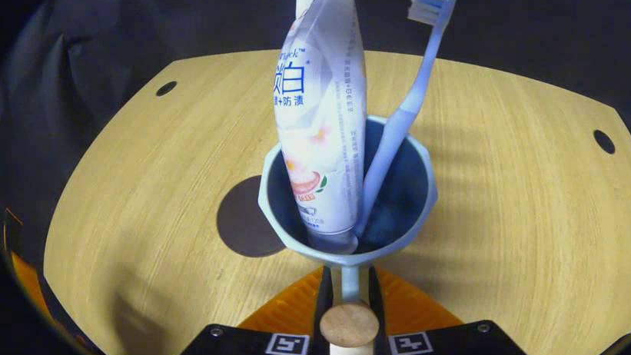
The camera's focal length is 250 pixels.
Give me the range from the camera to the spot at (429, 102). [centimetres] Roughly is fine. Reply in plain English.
From the lens, the spot at (429, 102) is about 27 cm away.
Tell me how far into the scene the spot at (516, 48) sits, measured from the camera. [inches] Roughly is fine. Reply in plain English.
In this image, the depth of the spot at (516, 48) is roughly 9 in.
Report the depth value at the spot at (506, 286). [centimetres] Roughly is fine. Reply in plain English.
The spot at (506, 286) sits 13 cm from the camera.
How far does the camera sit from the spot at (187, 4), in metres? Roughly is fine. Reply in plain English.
The spot at (187, 4) has a depth from the camera of 0.31 m.
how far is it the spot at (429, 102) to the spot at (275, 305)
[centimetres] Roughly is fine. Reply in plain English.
The spot at (429, 102) and the spot at (275, 305) sit about 29 cm from each other.
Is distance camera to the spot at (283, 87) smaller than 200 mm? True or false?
True.
